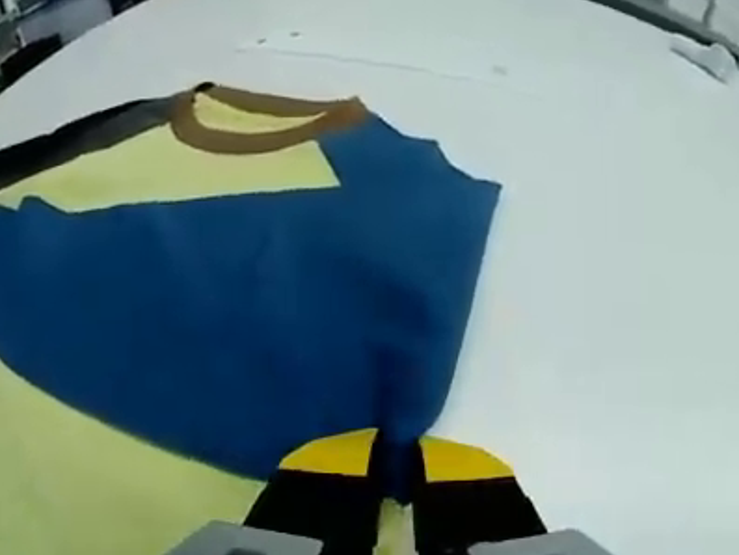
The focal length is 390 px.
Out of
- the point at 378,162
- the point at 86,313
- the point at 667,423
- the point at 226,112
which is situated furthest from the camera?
the point at 226,112

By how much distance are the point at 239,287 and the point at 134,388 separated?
0.190 ft

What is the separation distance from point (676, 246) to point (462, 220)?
133 millimetres

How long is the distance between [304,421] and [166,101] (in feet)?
0.836

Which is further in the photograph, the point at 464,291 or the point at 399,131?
the point at 399,131

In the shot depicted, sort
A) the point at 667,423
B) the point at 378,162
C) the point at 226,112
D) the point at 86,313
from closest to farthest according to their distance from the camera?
the point at 667,423
the point at 86,313
the point at 378,162
the point at 226,112

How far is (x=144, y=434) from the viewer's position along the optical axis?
116 millimetres

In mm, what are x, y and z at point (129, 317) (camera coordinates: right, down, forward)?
(-98, 18, 139)

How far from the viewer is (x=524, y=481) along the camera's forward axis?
0.370 ft

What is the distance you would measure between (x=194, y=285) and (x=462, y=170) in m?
0.148

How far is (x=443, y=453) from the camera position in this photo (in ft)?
0.310

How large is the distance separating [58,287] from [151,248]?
55 mm

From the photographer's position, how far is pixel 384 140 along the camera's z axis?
206 mm

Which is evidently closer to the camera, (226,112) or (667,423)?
(667,423)

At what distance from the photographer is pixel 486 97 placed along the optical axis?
258mm

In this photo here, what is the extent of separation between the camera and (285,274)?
152mm

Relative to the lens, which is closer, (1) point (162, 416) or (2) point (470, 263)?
(1) point (162, 416)

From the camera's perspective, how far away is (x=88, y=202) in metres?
0.185

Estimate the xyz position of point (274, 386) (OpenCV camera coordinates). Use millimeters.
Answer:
(-32, 37, 128)

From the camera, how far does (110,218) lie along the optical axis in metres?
0.167

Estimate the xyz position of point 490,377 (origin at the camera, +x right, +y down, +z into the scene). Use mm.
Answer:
(44, 37, 136)

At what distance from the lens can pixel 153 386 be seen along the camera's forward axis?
0.125 metres

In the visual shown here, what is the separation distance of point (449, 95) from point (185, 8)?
19.68 inches
